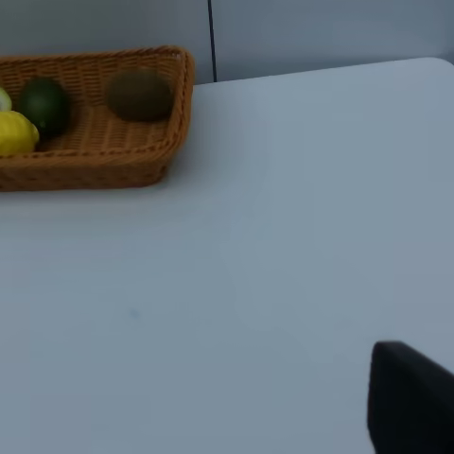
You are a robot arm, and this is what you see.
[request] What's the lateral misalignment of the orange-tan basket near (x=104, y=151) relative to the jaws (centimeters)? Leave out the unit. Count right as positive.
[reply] -4.6
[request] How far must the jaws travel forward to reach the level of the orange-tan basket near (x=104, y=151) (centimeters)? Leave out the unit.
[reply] 43.2
